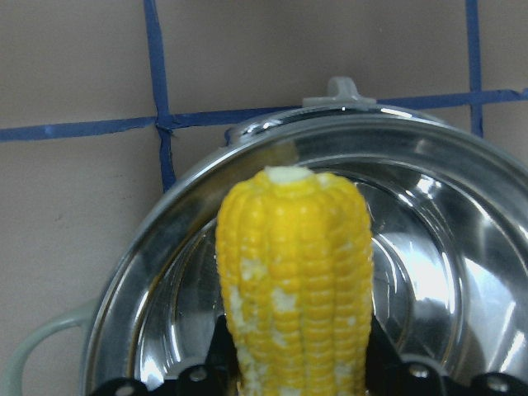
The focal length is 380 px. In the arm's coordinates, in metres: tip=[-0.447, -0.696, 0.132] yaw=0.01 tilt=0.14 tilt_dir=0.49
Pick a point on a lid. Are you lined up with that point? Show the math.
Lid: pixel (427, 297)
Going straight down, the gripper lands at: (295, 336)
Error right in the picture ≈ 0.108 m
Error up in the picture ≈ -0.015 m (as if seen from straight overhead; perspective puts the point's pixel above the landing spot)
Picture right, in the arm's axes = (cos(yaw), sin(yaw)) = (cos(0.01), sin(0.01)) = (1.000, 0.010)
Picture up, in the arm's axes = (-sin(yaw), cos(yaw)) = (-0.010, 1.000)
Move = error right * picture right + error up * picture up = 0.108 * (1.000, 0.010) + (-0.015) * (-0.010, 1.000) = (0.108, -0.014) m
New position = tip + move = (-0.447, -0.696) + (0.108, -0.014) = (-0.339, -0.710) m
Length of the move = sqrt(0.108^2 + (-0.014)^2) = 0.109 m
Lined up (within 0.02 m)? 0.109 >= 0.02, so no
